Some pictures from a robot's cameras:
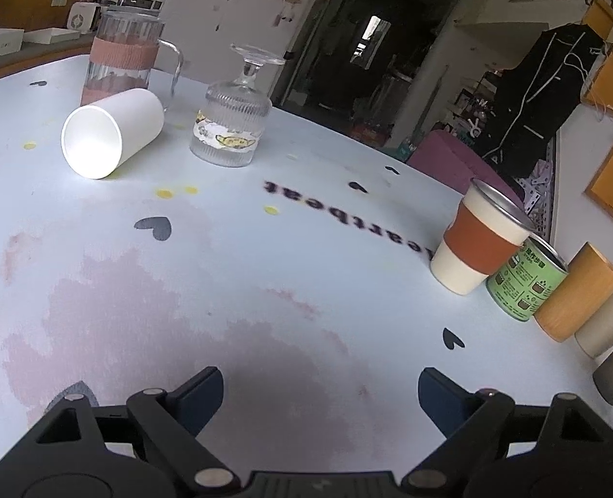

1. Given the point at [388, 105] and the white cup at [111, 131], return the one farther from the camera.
the point at [388, 105]
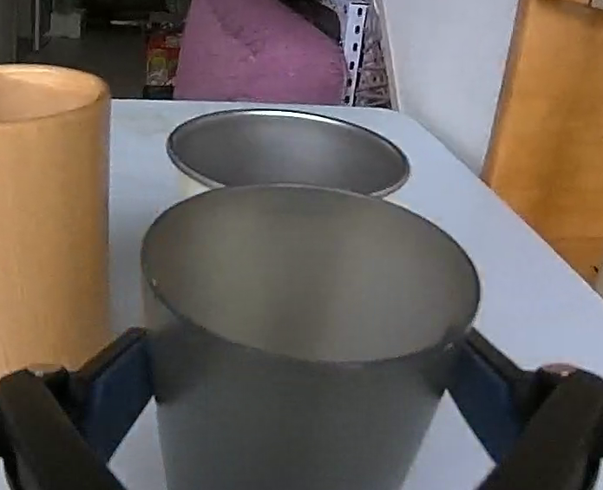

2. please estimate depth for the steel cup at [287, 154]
243 millimeters
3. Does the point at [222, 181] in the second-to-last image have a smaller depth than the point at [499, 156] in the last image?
yes
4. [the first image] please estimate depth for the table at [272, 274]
254 millimeters
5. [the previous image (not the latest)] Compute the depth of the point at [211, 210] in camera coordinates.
288 millimeters
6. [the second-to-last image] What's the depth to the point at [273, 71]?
2576 millimeters
